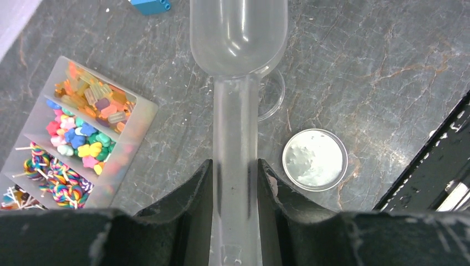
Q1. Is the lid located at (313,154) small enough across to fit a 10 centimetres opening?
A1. yes

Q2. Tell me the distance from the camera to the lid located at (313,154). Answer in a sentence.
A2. Its depth is about 33.4 centimetres.

